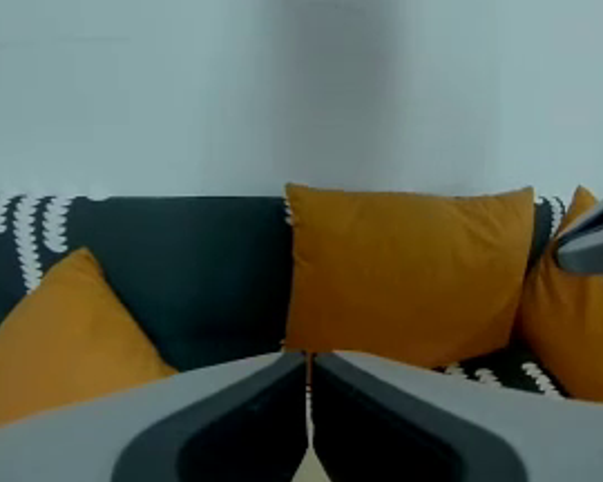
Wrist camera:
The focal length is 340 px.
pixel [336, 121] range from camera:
60.6cm.
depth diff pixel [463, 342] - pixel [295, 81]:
11.9cm.
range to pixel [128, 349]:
44.2cm.
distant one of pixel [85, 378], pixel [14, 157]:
Pixel [14, 157].
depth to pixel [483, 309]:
64.3cm.
